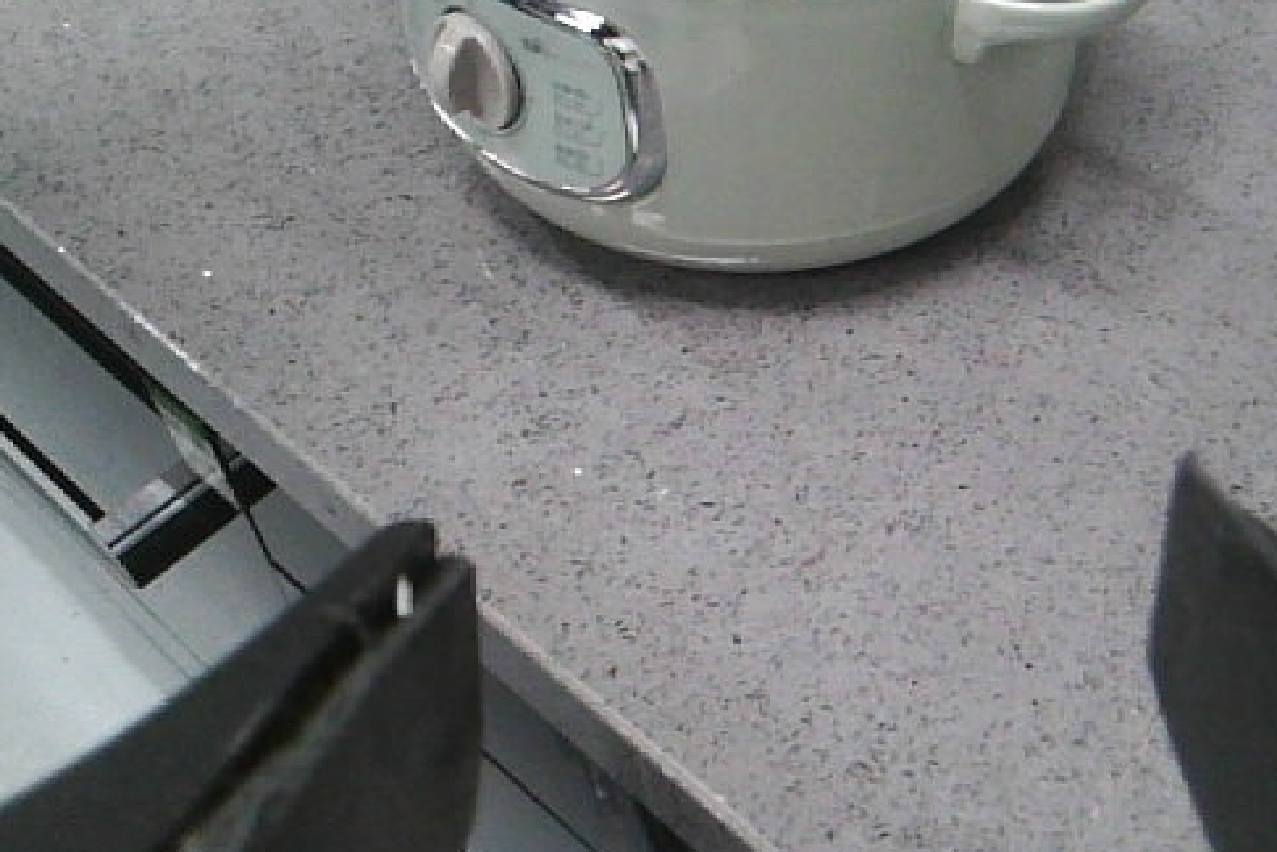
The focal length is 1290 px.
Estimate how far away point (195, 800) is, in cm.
7.2
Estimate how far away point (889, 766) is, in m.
0.338
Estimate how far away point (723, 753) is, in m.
0.339
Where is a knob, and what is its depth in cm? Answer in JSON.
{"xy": [471, 80], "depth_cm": 40.4}
